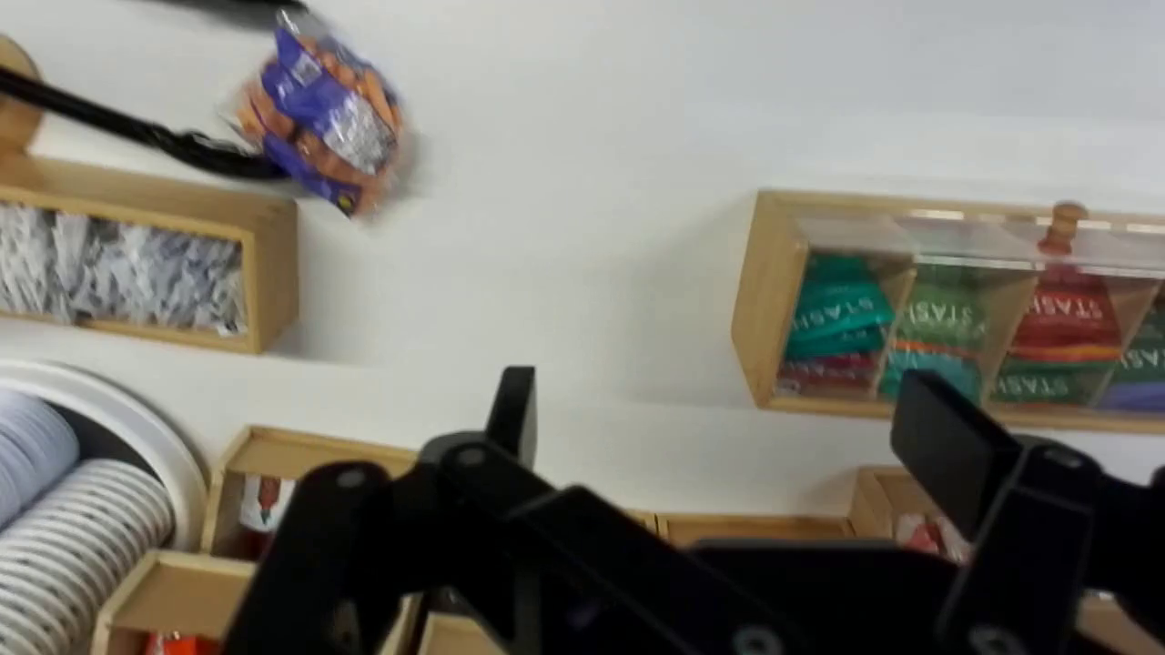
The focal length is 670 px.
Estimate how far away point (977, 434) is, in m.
0.127
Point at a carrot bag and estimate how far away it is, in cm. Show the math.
Pixel: (313, 110)
Edge pixels: (282, 167), (366, 62)
Apparent size = √((366 − 282)² + (167 − 62)²) = 134 px
True size ≈ 8.4 cm
Depth = focal length × true size ÷ apparent size = 670 × 8.4 ÷ 134 = 42.0 cm
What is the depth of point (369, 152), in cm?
41.5
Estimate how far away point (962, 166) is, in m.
0.451
